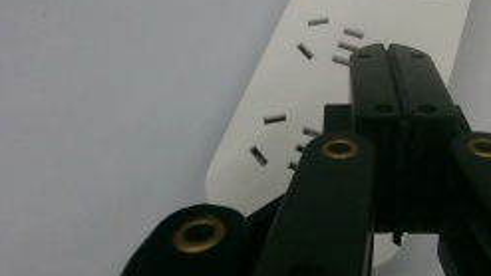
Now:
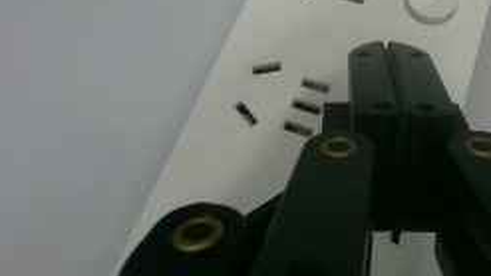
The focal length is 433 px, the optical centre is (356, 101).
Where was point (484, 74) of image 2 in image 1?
[472, 38]
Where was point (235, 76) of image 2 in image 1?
[296, 27]
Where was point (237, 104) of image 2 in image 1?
[298, 46]
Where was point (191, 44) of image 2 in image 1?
[251, 15]
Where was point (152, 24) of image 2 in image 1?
[220, 1]
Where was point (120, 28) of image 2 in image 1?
[195, 4]
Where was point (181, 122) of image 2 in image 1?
[246, 70]
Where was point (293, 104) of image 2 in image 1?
[338, 46]
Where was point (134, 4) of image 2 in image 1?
out of view
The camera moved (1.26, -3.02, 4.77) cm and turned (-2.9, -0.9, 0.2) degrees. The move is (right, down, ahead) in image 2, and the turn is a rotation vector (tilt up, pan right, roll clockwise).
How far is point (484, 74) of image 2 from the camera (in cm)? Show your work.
Same point in image 1: (472, 38)
Lens distortion: small
With the camera's turn undone = (472, 38) rotated by (2.9, 0.9, -0.2) degrees = (480, 15)
Shift in y = 15 - 74 = -59 px
Pixels from centre = 15 - 101 = -86 px
Depth = (focal length * move down - pixels from centre * move ahead) / shift = (433 * (-3.02) - (-86) * 4.77) / (-59) = (-1307.66 - (-410.22)) / (-59) = -897.44 / (-59) = 15.2 cm
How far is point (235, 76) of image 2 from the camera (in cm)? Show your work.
Same point in image 1: (296, 27)
Lens distortion: small
With the camera's turn undone = (296, 27) rotated by (2.9, 0.9, -0.2) degrees = (302, 5)
Shift in y = 5 - 76 = -71 px
Pixels from centre = 5 - 101 = -96 px
Depth = (focal length * move down - pixels from centre * move ahead) / shift = (433 * (-3.02) - (-96) * 4.77) / (-71) = (-1307.66 - (-457.92)) / (-71) = -849.74 / (-71) = 12.0 cm
